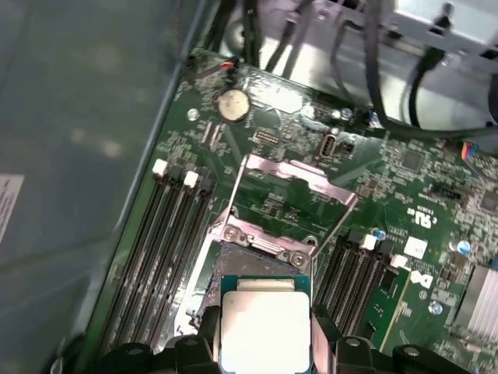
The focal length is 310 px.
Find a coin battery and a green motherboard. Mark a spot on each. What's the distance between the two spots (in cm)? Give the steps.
Coin battery: pixel (232, 105), depth ≈ 20.1 cm
Green motherboard: pixel (404, 164), depth ≈ 20.5 cm
Offset across the image ≈ 12.1 cm
Depth offset = 20.5 − 20.1 = 0.4 cm
Straight-line distance = √(offset across the image² + depth offset²) = √(12.1² + 0.4²) = 12.1 cm
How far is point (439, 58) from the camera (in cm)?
21.1
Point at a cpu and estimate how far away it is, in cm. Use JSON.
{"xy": [265, 326], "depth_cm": 14.9}
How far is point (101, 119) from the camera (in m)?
0.14
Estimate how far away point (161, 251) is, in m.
0.21
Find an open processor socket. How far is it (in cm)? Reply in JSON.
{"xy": [253, 252], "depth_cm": 20.1}
